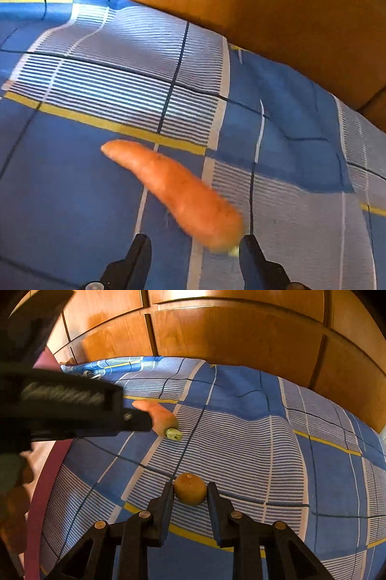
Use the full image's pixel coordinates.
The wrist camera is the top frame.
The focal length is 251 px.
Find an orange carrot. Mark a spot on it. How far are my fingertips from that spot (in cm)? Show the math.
Where the fingertips would meet: pixel (194, 239), depth ≈ 13.1 cm
Orange carrot: pixel (174, 194), depth ≈ 14.7 cm
Ahead = object depth − fingertip depth = 14.7 − 13.1 = 1.6 cm
Right of the fingertips ≈ -1.1 cm
Down from the fingertips ≈ -2.3 cm
Straight-line distance = √(ahead² + right² + down²) = √(1.6² + (-1.1)² + (-2.3)²) = 3.0 cm
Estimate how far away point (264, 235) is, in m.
0.171
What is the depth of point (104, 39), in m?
0.193
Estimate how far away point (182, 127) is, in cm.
18.0
